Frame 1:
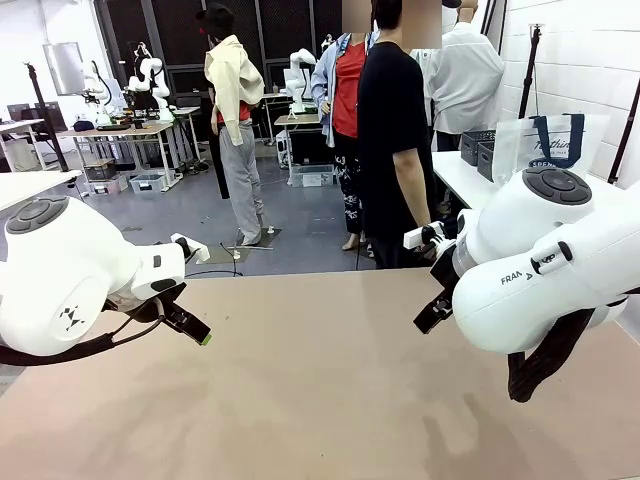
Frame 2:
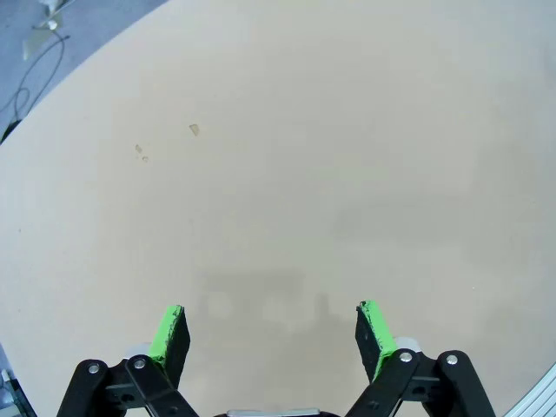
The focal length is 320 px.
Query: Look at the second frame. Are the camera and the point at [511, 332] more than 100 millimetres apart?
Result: Yep.
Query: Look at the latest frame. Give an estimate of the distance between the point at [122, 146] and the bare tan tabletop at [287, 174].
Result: Around 154 millimetres.
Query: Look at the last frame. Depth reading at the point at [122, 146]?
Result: Around 265 millimetres.
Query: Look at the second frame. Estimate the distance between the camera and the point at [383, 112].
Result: That's 257 millimetres.
